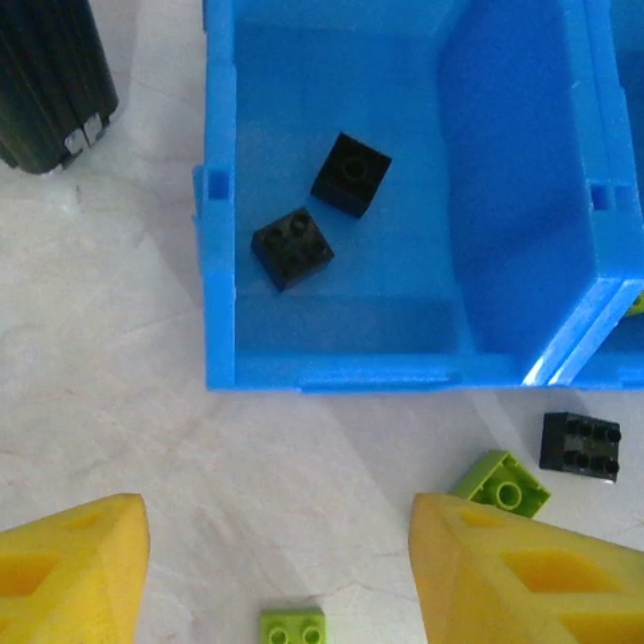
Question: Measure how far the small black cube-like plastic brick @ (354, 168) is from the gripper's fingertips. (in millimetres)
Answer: 232 mm.

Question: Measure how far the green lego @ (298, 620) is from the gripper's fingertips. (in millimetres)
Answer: 192 mm.

